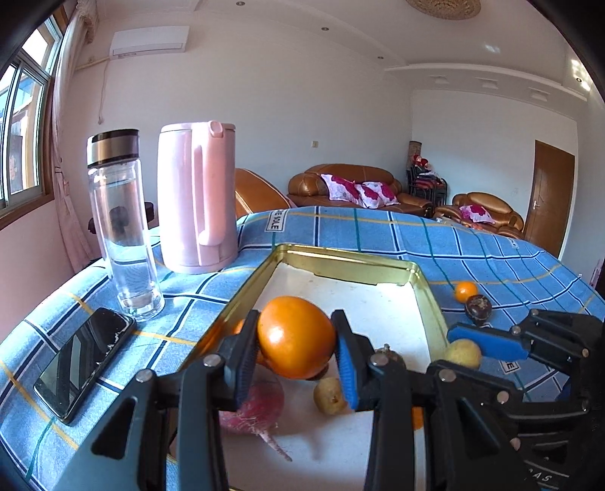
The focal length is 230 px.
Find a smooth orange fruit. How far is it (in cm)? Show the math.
Pixel: (297, 336)
Edge pixels: (257, 330), (334, 346)
Size in pixels = sqrt((334 - 257)^2 + (346 - 330)^2) = 79 px
Physical size: about 3.4 cm
Distance = focal length * physical size / size in pixels = 230 * 3.4 / 79 = 9.9 cm
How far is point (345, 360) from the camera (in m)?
0.08
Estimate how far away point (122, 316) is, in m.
0.21
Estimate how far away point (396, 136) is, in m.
3.53
